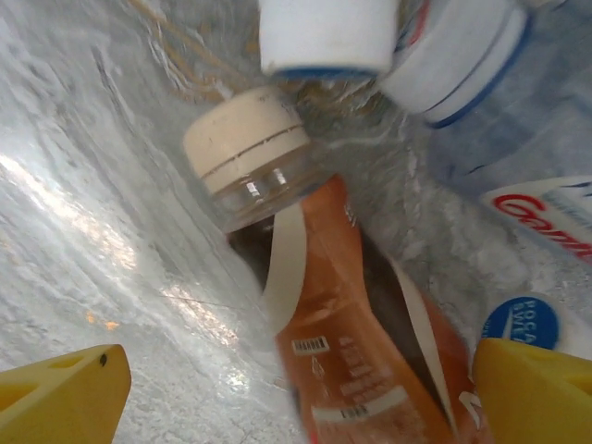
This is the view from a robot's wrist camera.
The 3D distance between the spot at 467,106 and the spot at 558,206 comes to 3 cm.
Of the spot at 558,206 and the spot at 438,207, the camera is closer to the spot at 558,206.
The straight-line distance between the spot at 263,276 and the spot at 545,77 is 8 cm.
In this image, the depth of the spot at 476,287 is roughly 14 cm.
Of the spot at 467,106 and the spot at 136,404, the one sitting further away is the spot at 136,404.
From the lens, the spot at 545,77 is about 7 cm away.
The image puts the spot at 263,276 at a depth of 10 cm.
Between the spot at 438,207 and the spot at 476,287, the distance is 4 cm.
